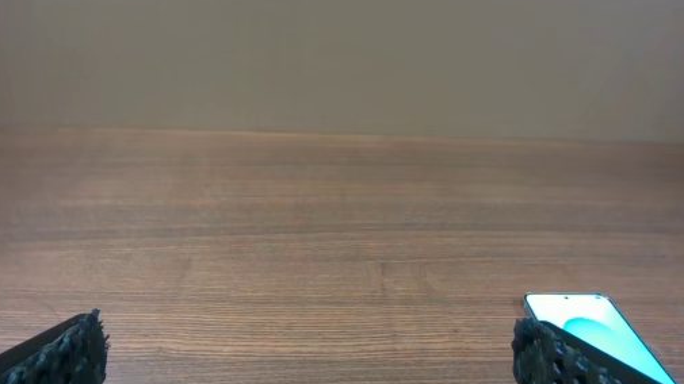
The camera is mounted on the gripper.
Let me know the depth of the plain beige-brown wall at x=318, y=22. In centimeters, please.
~54.9 centimeters
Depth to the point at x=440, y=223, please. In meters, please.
~0.452 meters
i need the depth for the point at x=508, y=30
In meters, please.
~0.578 meters
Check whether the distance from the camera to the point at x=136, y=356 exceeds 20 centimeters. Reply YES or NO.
YES
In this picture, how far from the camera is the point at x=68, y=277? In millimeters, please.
~343 millimeters
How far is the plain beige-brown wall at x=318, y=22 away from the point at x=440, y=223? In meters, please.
~0.295 meters
